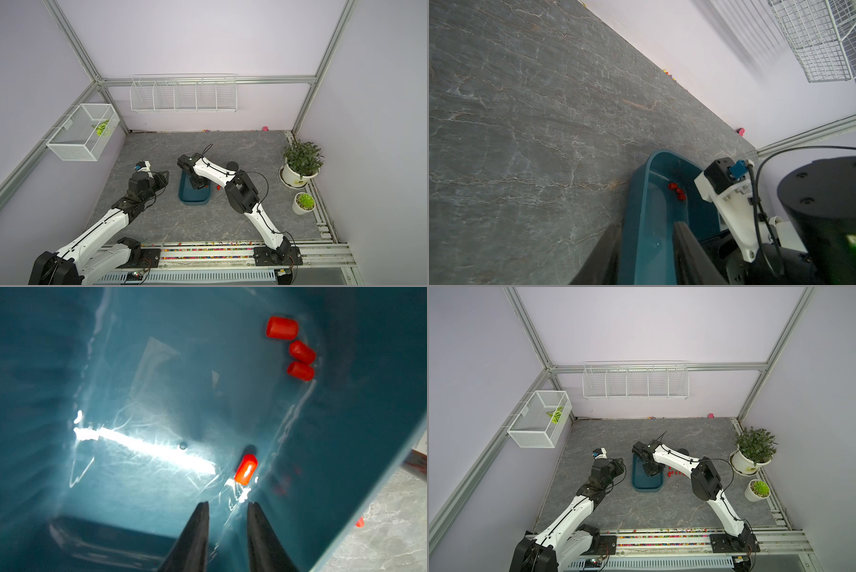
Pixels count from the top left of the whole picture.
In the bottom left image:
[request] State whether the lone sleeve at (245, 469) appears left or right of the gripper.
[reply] Hmm, right.
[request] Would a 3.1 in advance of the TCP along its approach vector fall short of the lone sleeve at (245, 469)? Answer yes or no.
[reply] no
